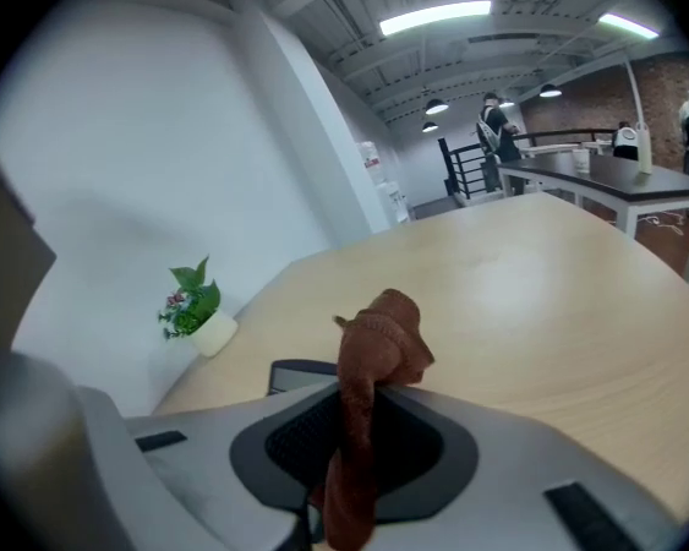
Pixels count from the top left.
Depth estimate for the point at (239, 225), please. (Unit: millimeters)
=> It's 693 mm away.
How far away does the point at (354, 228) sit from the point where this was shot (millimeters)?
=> 1233 mm or so.
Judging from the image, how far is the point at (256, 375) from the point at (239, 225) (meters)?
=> Approximately 0.625 m.
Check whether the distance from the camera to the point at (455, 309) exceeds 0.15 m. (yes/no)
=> Yes.
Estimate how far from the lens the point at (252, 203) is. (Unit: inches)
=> That's 30.3 in.
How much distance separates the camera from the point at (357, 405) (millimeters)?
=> Roughly 79 mm.
